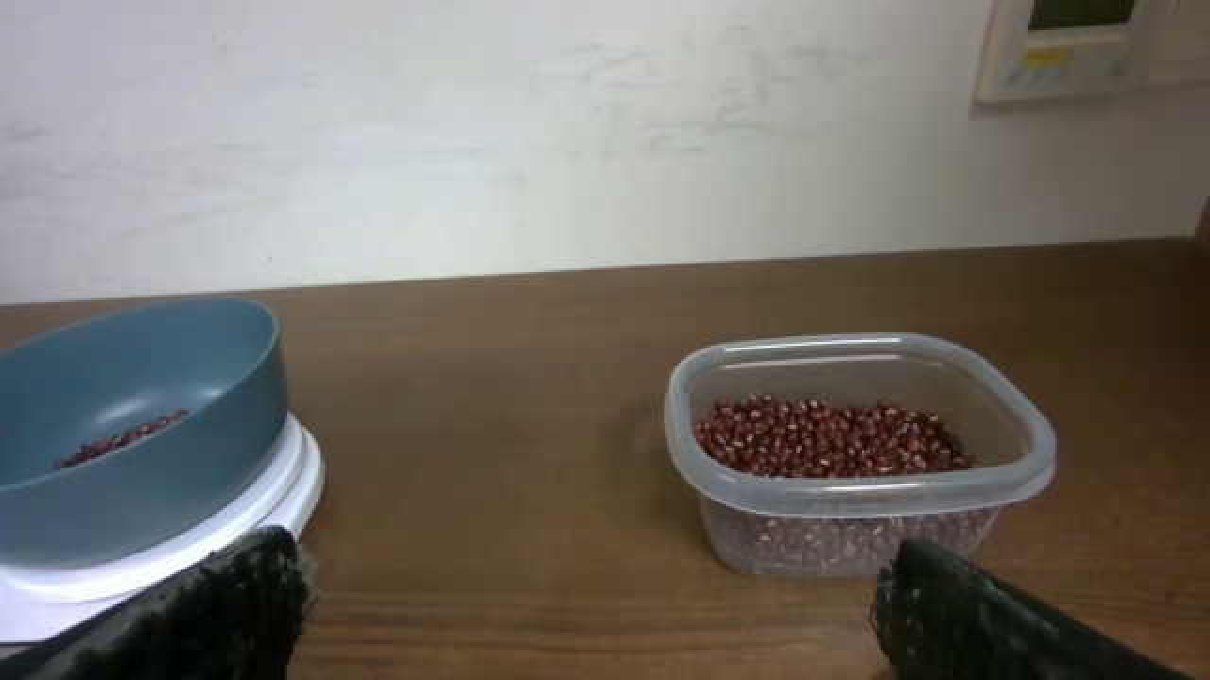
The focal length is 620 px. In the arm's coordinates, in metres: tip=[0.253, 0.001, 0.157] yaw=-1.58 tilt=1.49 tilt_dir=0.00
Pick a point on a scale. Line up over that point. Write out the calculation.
Scale: pixel (51, 597)
Going straight down, the gripper lands: below the picture
Offset right in the picture: about -0.256 m
Offset up in the picture: about 0.111 m
Picture right, in the arm's axes = (cos(yaw), sin(yaw)) = (cos(-1.58), sin(-1.58)) = (-0.009, -1.000)
Picture up, in the arm's axes = (-sin(yaw), cos(yaw)) = (1.000, -0.009)
Move = offset right * picture right + offset up * picture up = -0.256 * (-0.009, -1.000) + 0.111 * (1.000, -0.009) = (0.113, 0.255) m
Goal = tip + move = (0.253, 0.001) + (0.113, 0.255) = (0.366, 0.256) m
Distance to move = sqrt(0.113^2 + 0.255^2) = 0.279 m
Lined up already (within 0.02 m)? 0.279 >= 0.02, so no
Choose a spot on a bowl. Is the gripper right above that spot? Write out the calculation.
Bowl: pixel (106, 374)
Going straight down, the gripper lands: below the picture
Offset right in the picture: about -0.302 m
Offset up in the picture: about 0.232 m
Picture right, in the arm's axes = (cos(yaw), sin(yaw)) = (cos(-1.58), sin(-1.58)) = (-0.009, -1.000)
Picture up, in the arm's axes = (-sin(yaw), cos(yaw)) = (1.000, -0.009)
Move = offset right * picture right + offset up * picture up = -0.302 * (-0.009, -1.000) + 0.232 * (1.000, -0.009) = (0.235, 0.300) m
Goal = tip + move = (0.253, 0.001) + (0.235, 0.300) = (0.488, 0.301) m
Distance to move = sqrt(0.235^2 + 0.300^2) = 0.381 m
Lined up (within 0.02 m)? 0.381 >= 0.02, so no
